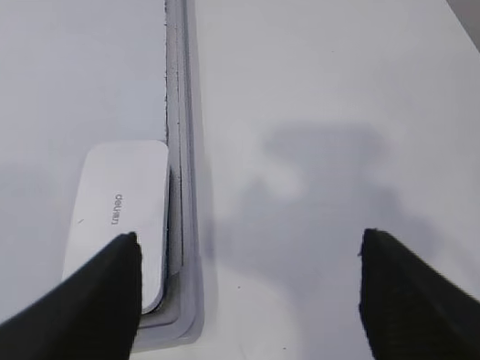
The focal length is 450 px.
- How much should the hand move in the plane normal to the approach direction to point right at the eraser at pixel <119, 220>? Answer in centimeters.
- 8.3 centimeters to the left / 8.3 centimeters down
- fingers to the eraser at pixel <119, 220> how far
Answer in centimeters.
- 19.8 centimeters
